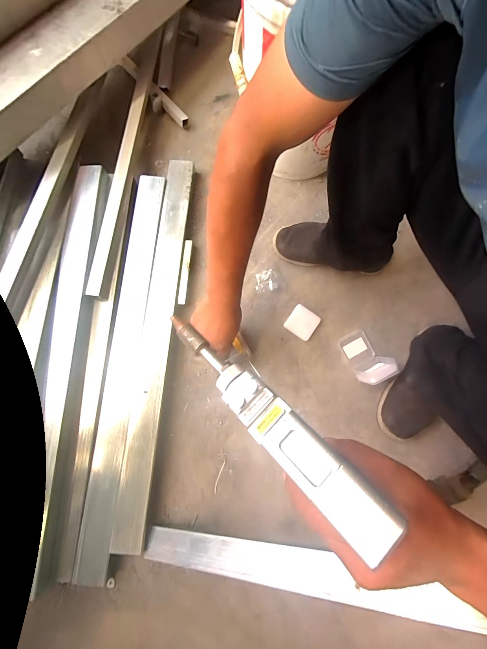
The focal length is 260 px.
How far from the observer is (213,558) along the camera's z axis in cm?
41.6

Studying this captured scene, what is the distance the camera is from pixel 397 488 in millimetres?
189

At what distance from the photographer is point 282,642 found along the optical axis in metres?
0.53

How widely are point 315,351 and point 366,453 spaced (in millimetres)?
370

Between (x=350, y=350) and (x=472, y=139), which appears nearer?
(x=472, y=139)

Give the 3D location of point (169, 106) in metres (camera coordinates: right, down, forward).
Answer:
(-0.194, -0.567, 0.674)

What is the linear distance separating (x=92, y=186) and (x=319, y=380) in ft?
2.21

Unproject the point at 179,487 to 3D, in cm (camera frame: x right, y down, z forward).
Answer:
(-12.9, 33.1, 52.5)

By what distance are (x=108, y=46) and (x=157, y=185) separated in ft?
0.93

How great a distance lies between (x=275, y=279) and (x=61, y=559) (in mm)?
674

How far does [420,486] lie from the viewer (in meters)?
0.19

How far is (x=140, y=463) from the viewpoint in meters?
0.49

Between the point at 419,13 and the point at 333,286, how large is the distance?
470 mm

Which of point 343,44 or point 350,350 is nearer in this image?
point 343,44

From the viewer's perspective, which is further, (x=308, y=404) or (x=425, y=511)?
(x=308, y=404)

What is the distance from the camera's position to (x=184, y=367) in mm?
566

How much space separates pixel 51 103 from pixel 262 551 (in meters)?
0.90

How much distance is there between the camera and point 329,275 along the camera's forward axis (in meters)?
0.62

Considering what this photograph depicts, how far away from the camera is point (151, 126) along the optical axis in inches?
26.88

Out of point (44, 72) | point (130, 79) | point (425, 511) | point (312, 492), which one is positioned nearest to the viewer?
point (312, 492)

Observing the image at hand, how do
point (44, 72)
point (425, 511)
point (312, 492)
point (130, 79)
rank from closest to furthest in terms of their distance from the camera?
point (312, 492) → point (425, 511) → point (44, 72) → point (130, 79)

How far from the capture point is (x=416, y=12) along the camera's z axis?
0.17 metres

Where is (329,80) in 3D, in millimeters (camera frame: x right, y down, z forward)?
(70, -199, 211)
